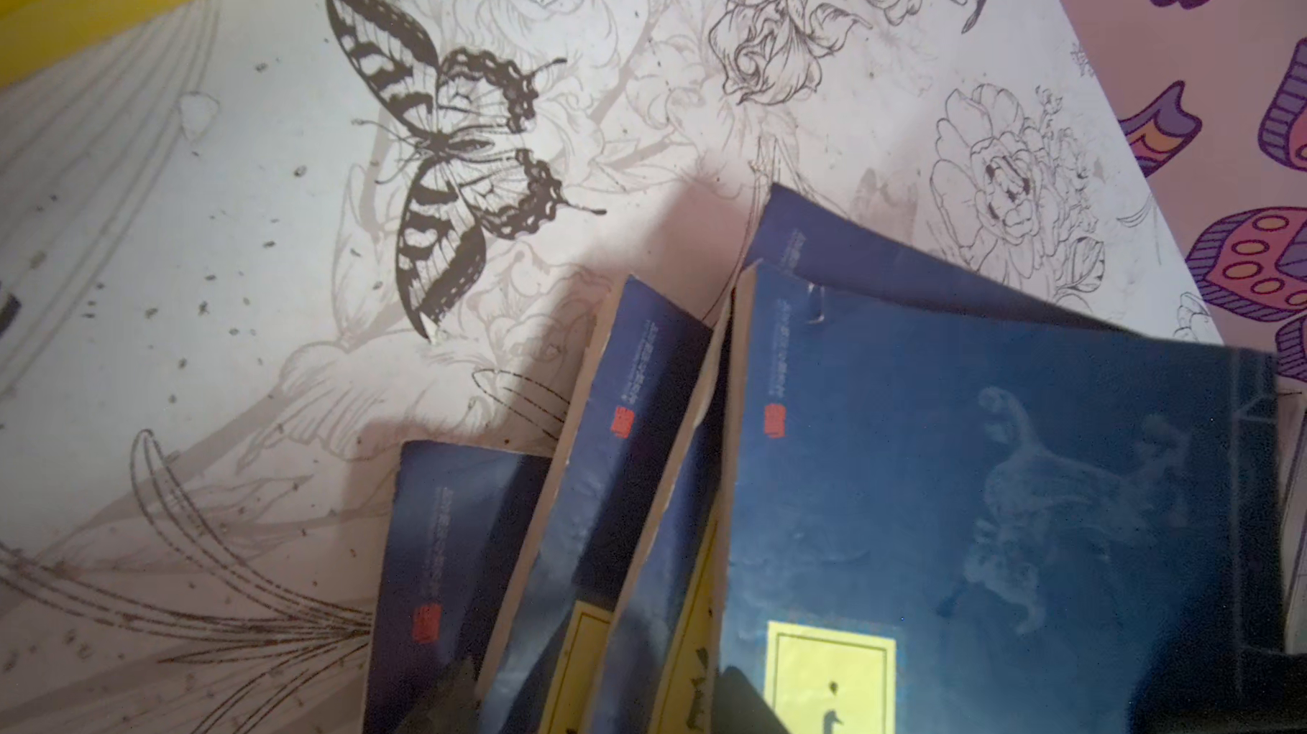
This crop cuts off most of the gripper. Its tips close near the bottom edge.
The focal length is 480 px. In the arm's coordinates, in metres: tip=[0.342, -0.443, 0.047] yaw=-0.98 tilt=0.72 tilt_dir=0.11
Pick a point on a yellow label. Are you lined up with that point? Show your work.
Yellow label: at (829, 672)
Where the gripper would land if lowered straight down: (586, 698)
Error right in the image ~ 0.049 m
Error up in the image ~ 0.002 m
Image right, in the arm's axes = (cos(yaw), sin(yaw)) = (cos(-0.98), sin(-0.98)) = (0.557, -0.830)
Image up, in the arm's axes = (-sin(yaw), cos(yaw)) = (0.830, 0.557)
Move = error right * image right + error up * image up = 0.049 * (0.557, -0.830) + 0.002 * (0.830, 0.557) = (0.029, -0.040) m
New position = tip + move = (0.342, -0.443) + (0.029, -0.040) = (0.371, -0.483) m
Distance to move = sqrt(0.029**2 + (-0.040)**2) = 0.049 m
Lined up (within 0.02 m)? 0.049 >= 0.02, so no
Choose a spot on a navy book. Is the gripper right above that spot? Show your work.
Navy book: at (1002, 549)
Where the gripper would land if lowered straight down: (586, 698)
Error right in the image ~ 0.096 m
Error up in the image ~ 0.025 m
Image right, in the arm's axes = (cos(yaw), sin(yaw)) = (cos(-0.98), sin(-0.98)) = (0.557, -0.830)
Image up, in the arm's axes = (-sin(yaw), cos(yaw)) = (0.830, 0.557)
Move = error right * image right + error up * image up = 0.096 * (0.557, -0.830) + 0.025 * (0.830, 0.557) = (0.074, -0.066) m
New position = tip + move = (0.342, -0.443) + (0.074, -0.066) = (0.416, -0.509) m
Distance to move = sqrt(0.074**2 + (-0.066)**2) = 0.099 m
Lined up (within 0.02 m)? 0.099 >= 0.02, so no
